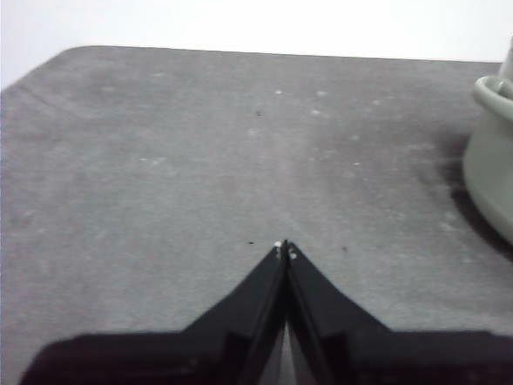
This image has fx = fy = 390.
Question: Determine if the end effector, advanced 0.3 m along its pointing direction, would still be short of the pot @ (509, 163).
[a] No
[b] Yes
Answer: a

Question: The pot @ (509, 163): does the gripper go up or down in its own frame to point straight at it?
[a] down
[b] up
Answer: a

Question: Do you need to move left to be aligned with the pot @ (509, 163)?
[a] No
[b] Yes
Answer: a

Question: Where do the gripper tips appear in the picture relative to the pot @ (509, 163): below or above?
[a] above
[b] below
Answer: b

